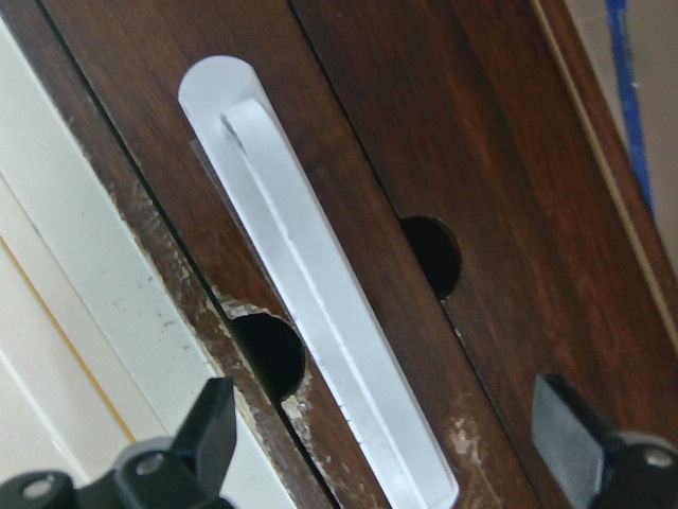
Relative to the camera, point 452,37 sits at a depth of 207 millimeters.
The z-distance from the camera to point 529,250 is 221 millimeters.
Taking depth into account, point 124,352 and point 621,392 are 225 millimeters apart.
When point 621,392 and point 423,112 are compared by distance to the camera, the closer is point 423,112.
In camera coordinates, point 606,379 has a depth of 236 millimeters.
Relative to the camera, point 124,352 sits at a depth of 190 millimeters.
The real-world distance between point 606,379 and point 3,178 is approximately 267 millimeters.
Looking through the camera, point 3,178 is about 175 millimeters away.
